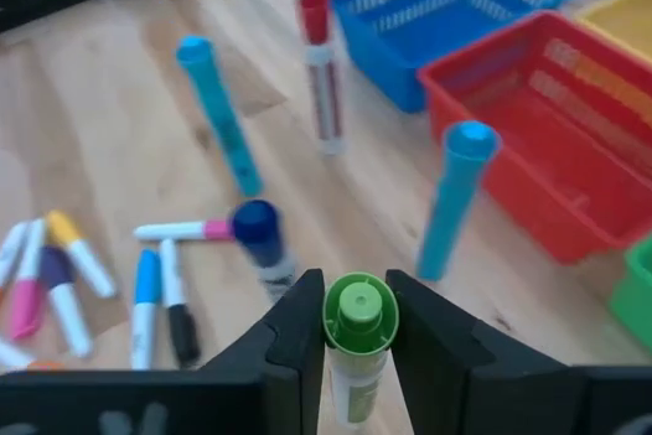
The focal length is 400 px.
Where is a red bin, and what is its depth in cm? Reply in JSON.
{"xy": [563, 150], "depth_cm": 27.8}
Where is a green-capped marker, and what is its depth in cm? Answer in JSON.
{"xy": [360, 314], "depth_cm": 8.3}
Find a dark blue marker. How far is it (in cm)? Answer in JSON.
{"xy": [262, 242], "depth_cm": 13.6}
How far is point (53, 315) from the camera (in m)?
0.256
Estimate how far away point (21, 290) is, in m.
0.256
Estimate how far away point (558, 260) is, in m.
0.240
